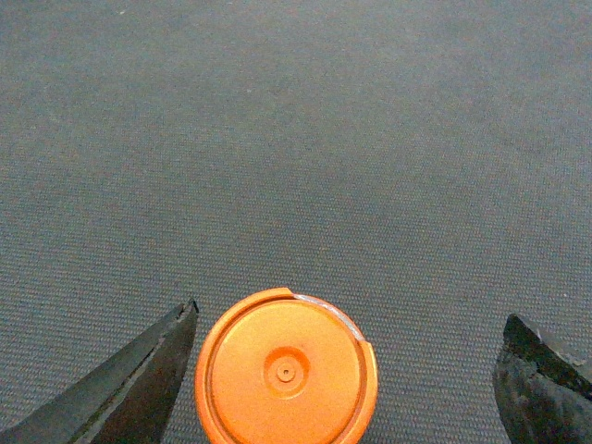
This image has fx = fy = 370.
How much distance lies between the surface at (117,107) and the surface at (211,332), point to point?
~9.8 inches
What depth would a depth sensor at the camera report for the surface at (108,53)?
~12.8 inches
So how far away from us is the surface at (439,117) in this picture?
~10.8 inches
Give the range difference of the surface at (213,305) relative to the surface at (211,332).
~3.5 inches
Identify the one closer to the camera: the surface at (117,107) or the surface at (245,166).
The surface at (245,166)
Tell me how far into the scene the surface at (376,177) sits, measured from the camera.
~9.3 inches
